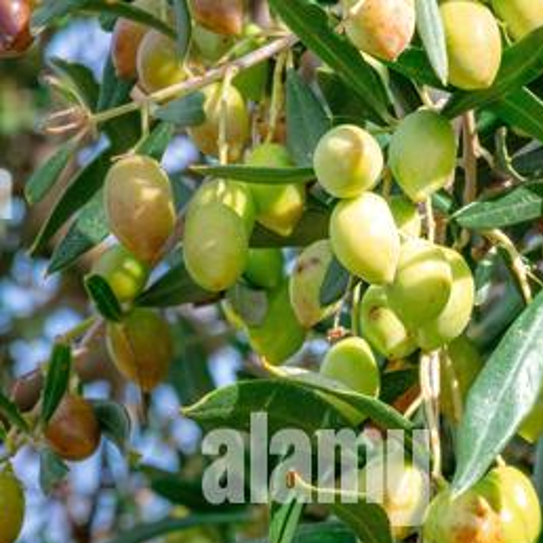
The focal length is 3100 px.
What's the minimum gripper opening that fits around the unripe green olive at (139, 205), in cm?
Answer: roughly 1.4 cm
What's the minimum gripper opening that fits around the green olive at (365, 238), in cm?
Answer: roughly 1.7 cm
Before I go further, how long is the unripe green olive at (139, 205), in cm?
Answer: 2.3 cm, roughly.
